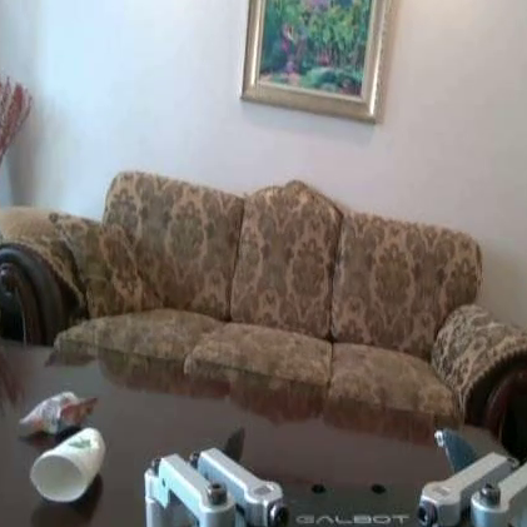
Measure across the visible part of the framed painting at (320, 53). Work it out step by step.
Actual span ≈ 78.9 cm
Edge pixels: (247, 45), (381, 60)
Apparent span = √((381 - 247)² + (60 - 45)²) = 135 px
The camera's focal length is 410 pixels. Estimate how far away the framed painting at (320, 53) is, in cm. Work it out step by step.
Depth = focal length × actual span / apparent span = 410 × 78.9 / 135 = 239.6 cm
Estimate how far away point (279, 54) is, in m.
2.379
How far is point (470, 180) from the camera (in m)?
2.409
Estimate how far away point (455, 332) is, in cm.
191.9
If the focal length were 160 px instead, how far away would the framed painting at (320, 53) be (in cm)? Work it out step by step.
Depth = focal length × actual span / apparent span = 160 × 78.9 / 135 = 93.5 cm
